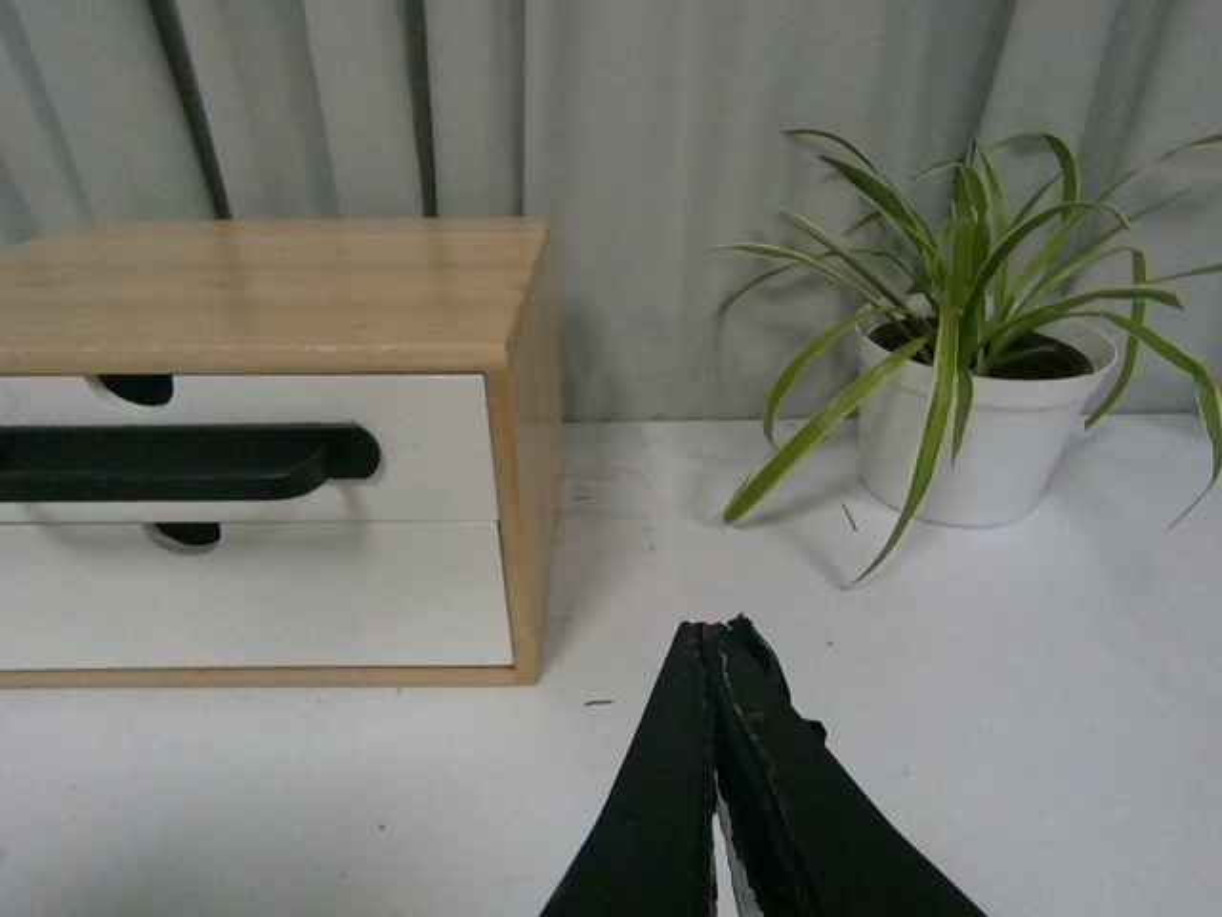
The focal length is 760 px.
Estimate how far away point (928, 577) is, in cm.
52.3
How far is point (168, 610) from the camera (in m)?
0.405
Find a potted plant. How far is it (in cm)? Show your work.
Pixel: (969, 325)
Edges: (971, 144), (971, 524)
Size in the image = 524 - 144 = 380 px
Actual size ≈ 28.7 cm
Depth = focal length * actual size / size in the image = 760 * 28.7 / 380 = 57.4 cm
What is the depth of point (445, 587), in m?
0.397
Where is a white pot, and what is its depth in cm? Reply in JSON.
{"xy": [1020, 428], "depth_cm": 51.5}
